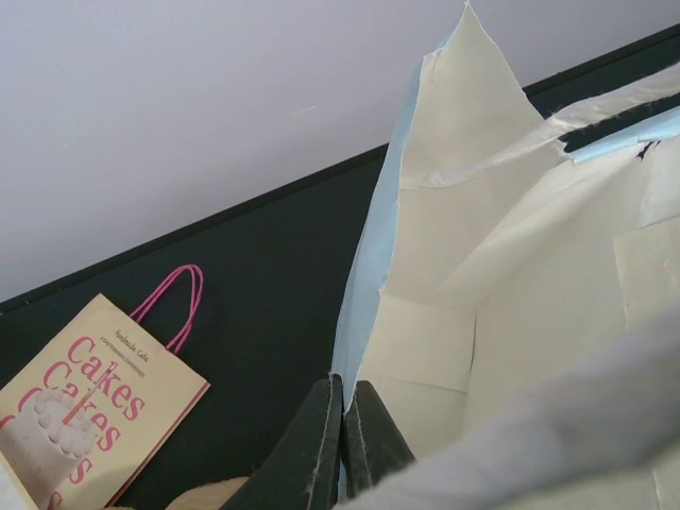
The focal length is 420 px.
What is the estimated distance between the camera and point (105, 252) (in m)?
0.572

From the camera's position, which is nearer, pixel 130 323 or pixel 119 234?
pixel 130 323

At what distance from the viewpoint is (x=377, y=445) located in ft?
0.204

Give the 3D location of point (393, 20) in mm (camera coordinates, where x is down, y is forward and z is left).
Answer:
(-262, 457, -58)

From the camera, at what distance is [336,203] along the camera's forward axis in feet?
1.730

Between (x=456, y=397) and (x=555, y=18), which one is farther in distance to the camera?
(x=555, y=18)

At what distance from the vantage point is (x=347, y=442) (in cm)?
6.8

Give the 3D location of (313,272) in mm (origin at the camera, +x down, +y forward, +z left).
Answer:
(17, 476, 31)

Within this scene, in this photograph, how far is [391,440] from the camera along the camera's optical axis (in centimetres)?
6.4

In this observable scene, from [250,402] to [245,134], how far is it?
0.309 m

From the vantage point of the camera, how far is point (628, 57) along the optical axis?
22.19 inches

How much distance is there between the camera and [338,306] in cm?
44.4

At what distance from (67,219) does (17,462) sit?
0.273 metres

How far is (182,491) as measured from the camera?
373 millimetres

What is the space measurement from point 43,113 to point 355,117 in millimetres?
344

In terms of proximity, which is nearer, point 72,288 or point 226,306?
point 226,306

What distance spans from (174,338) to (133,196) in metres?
0.195
